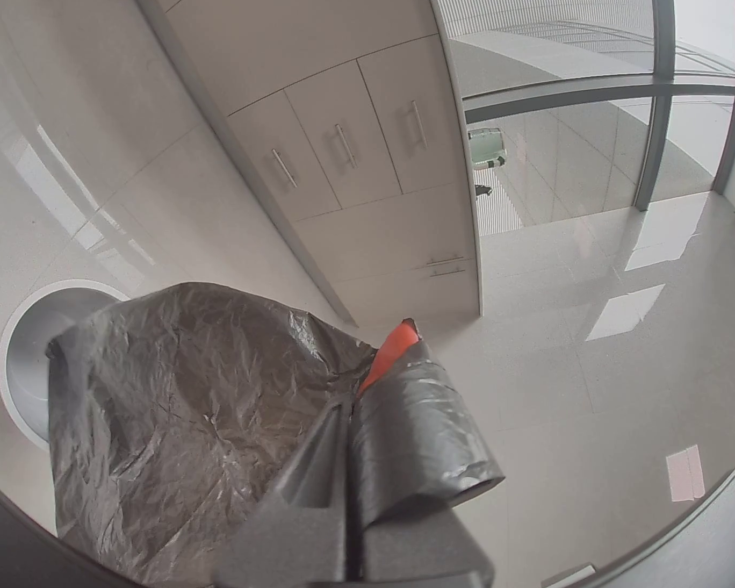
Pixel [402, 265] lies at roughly 116.3 centimetres from the camera.
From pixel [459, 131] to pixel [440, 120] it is 6.6 centimetres.
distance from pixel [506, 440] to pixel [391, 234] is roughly 94.9 centimetres
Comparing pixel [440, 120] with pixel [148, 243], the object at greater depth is pixel [440, 120].
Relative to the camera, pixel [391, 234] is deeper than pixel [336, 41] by 50.9 centimetres.
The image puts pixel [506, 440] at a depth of 100.8 centimetres.
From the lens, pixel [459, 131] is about 69.7 centimetres away.
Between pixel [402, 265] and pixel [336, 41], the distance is 84.9 centimetres.
